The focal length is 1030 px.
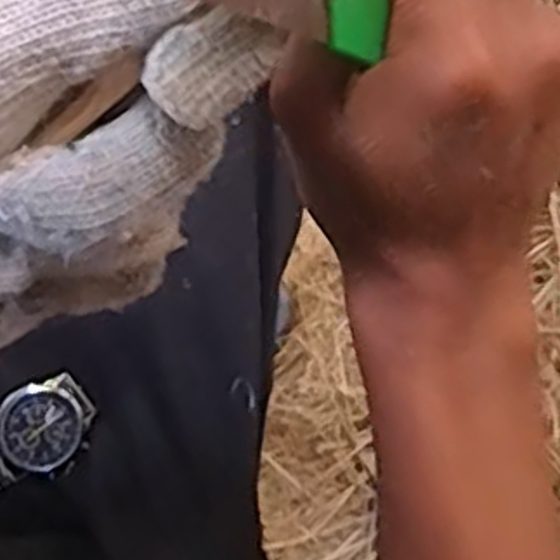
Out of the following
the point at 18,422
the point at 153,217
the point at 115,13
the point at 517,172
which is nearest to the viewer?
the point at 115,13

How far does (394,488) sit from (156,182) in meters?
0.111

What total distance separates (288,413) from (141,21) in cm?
63.1

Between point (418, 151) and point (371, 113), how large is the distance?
0.014 m

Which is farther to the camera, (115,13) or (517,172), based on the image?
(517,172)

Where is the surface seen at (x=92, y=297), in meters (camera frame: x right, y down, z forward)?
(-0.045, 0.004, 0.247)

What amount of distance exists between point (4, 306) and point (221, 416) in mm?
223

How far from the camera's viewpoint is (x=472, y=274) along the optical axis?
273 millimetres

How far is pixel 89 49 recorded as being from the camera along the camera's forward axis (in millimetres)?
200

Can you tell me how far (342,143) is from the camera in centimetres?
24.3

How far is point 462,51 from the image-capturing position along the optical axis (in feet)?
0.735

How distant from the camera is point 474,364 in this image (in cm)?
27.7

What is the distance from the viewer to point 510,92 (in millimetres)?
233

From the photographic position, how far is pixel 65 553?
0.449 m

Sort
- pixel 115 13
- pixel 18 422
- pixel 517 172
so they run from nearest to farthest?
pixel 115 13, pixel 517 172, pixel 18 422

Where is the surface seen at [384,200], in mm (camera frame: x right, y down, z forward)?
(25, -20, 251)

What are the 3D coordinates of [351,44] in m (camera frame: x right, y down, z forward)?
(0.016, -0.053, 0.226)

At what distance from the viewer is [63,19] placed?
0.197 m

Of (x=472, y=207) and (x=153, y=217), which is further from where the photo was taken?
(x=472, y=207)

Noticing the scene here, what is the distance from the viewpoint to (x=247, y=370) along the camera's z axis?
46.4cm

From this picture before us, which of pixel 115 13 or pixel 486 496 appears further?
pixel 486 496

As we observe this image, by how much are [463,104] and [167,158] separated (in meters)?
0.068

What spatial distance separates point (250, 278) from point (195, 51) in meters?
0.278
